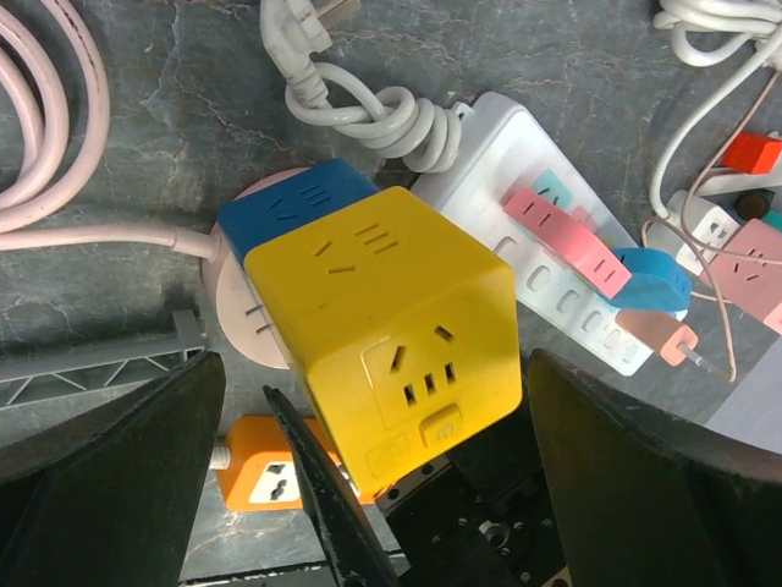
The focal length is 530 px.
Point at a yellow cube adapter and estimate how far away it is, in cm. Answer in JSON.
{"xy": [387, 294], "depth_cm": 13.2}
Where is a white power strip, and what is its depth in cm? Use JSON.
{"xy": [510, 155], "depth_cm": 26.5}
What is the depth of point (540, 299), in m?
0.342
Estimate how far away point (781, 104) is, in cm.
40.3
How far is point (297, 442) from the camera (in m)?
0.204
